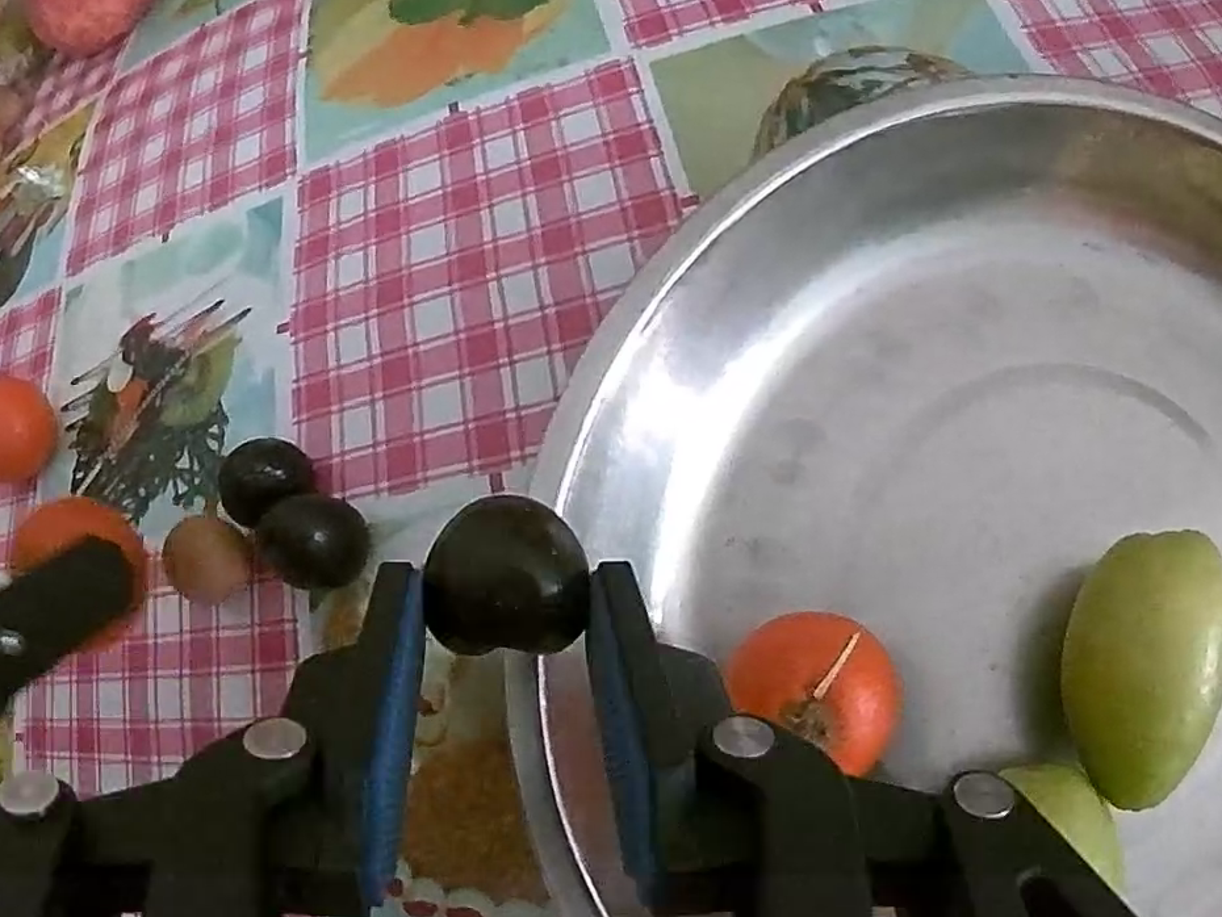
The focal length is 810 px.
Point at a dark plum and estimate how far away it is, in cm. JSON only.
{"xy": [507, 576], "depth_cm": 11.4}
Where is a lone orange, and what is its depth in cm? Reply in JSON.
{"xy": [11, 427], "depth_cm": 24.7}
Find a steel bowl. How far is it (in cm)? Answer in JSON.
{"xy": [1000, 214], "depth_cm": 16.4}
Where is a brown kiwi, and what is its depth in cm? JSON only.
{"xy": [208, 559], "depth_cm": 19.7}
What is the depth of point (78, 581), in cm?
12.2
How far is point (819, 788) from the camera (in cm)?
6.7
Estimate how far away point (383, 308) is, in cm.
23.2
